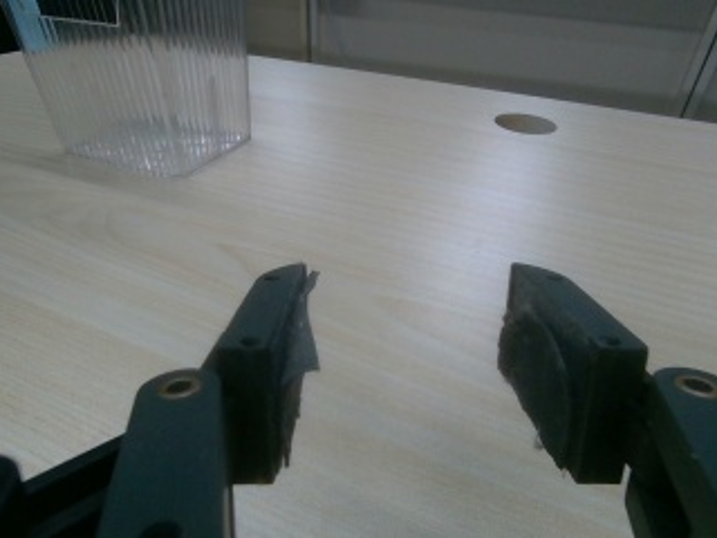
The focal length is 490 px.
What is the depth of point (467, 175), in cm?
30.9
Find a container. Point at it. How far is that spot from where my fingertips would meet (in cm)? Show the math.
Where the fingertips would meet: at (400, 297), depth ≈ 11.2 cm
Container: at (137, 61), depth ≈ 24.8 cm
Forward = object depth − fingertip depth = 24.8 − 11.2 = 13.6 cm
Right of the fingertips ≈ -12.4 cm
Down from the fingertips ≈ -11.3 cm
Distance = √(forward² + right² + down²) = √(13.6² + (-12.4)² + (-11.3)²) = 21.6 cm
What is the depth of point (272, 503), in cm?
13.5
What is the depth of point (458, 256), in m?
0.235
